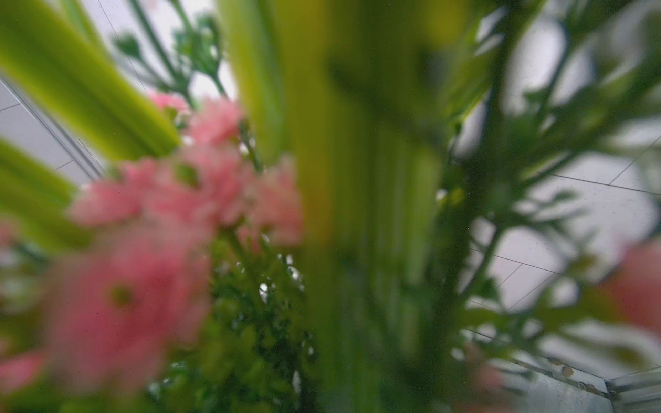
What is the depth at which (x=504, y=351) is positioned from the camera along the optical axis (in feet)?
0.298

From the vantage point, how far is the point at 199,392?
74 millimetres

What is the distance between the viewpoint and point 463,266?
71 millimetres

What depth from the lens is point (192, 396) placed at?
0.072 meters

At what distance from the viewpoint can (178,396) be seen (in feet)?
0.219

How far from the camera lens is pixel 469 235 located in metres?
0.071

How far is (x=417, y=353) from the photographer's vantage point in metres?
0.074

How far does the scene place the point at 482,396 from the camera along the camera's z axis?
0.068m

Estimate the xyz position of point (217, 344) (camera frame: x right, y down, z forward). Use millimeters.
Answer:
(-35, 41, 79)

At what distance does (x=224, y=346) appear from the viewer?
8.0 cm

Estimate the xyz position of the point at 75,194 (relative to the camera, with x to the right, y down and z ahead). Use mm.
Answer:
(-66, -5, 62)

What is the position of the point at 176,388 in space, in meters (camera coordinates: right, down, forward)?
(-0.042, 0.046, 0.067)
